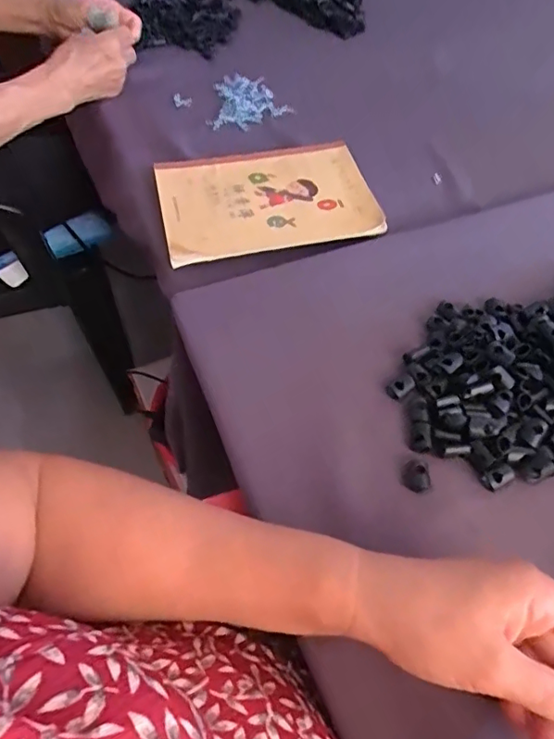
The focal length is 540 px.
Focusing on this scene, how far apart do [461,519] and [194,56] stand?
0.728 m

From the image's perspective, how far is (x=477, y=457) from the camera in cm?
36.7

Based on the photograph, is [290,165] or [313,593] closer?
[313,593]

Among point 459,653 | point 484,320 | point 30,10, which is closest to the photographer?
point 459,653

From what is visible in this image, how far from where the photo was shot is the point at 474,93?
847 mm

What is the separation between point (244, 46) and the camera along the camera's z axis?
737 millimetres

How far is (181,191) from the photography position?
0.543 m

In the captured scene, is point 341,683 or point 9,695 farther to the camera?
point 341,683

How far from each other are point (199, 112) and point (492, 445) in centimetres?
55.5

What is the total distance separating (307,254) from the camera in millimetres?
497

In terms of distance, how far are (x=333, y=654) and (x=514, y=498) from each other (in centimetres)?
16.0

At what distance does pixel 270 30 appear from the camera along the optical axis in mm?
776

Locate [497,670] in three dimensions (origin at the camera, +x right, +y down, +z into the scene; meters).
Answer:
(0.099, 0.135, 0.240)

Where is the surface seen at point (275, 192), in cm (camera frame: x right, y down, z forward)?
(-0.1, -18.4, 55.4)

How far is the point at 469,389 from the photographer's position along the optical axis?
39.1cm

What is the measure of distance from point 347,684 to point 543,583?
4.56 inches

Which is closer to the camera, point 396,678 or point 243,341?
point 396,678

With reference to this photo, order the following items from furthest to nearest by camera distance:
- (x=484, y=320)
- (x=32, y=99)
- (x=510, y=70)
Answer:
(x=510, y=70) → (x=32, y=99) → (x=484, y=320)

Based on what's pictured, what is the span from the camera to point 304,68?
0.760 meters

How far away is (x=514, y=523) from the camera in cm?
35.2

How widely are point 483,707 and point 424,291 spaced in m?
0.301

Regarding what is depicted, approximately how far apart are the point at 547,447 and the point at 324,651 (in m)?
0.205

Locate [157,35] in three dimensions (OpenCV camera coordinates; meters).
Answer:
(-0.173, -0.484, 0.776)
